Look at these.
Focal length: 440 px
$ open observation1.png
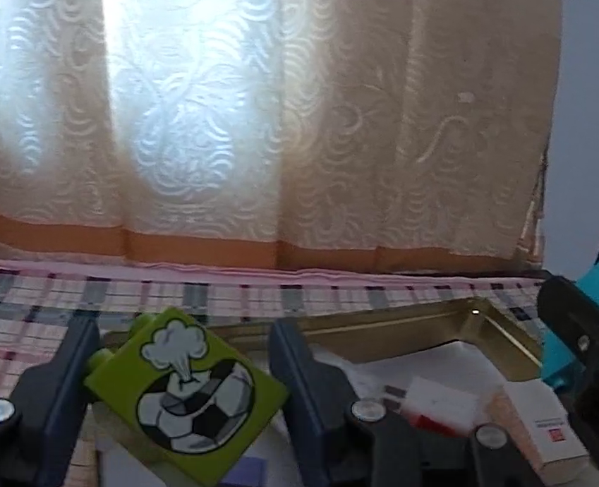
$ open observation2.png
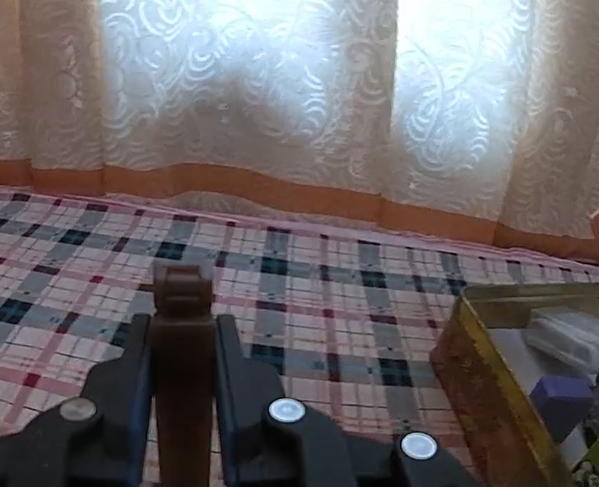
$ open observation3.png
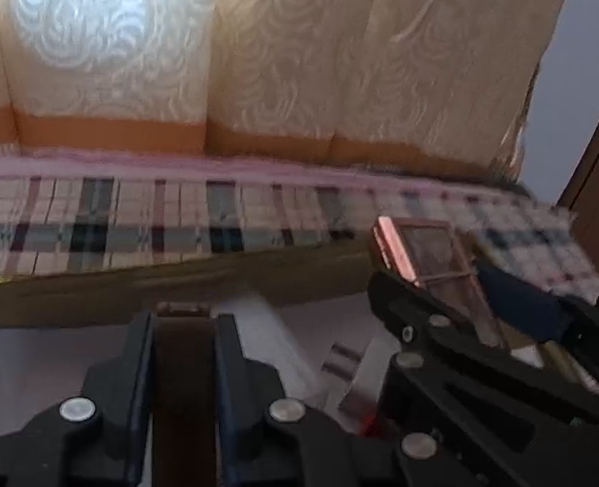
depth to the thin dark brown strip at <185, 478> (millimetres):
102
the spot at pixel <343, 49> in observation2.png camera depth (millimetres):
340
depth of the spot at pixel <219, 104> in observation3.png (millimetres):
304
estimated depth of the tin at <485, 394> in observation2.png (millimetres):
214
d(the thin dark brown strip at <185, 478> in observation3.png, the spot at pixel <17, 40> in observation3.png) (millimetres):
269
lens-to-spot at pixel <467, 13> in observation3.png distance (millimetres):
293
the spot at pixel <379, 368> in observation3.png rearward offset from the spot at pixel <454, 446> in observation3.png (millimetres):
115
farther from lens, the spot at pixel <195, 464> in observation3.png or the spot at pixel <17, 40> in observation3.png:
spot at pixel <17, 40> in observation3.png
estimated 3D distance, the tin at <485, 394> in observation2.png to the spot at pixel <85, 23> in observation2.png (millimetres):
401
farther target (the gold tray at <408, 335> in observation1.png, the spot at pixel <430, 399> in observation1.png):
gold tray at <408, 335> in observation1.png
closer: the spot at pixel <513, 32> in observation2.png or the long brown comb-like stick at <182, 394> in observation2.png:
long brown comb-like stick at <182, 394> in observation2.png
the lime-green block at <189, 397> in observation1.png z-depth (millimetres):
90
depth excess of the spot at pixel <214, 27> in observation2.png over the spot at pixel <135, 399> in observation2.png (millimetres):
282
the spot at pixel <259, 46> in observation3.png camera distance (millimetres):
277
